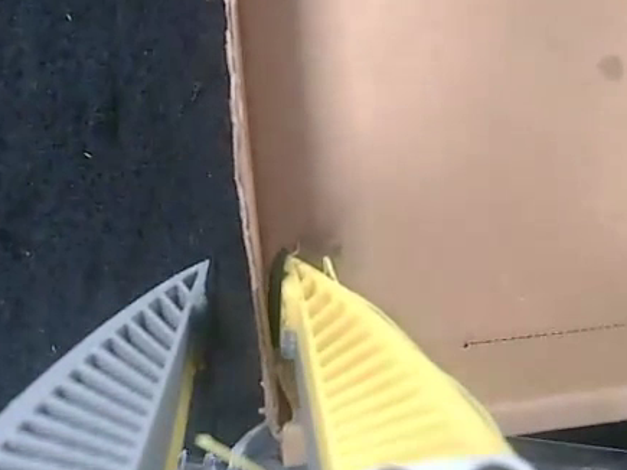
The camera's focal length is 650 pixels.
Q: In this picture, how far from the camera is point [584, 117]?
A: 16.3 centimetres
Q: what is distance between point [584, 117] and point [16, 381]
A: 15.1 centimetres
Q: Could you estimate how far point [348, 71] is from the camera?
A: 15.8 centimetres
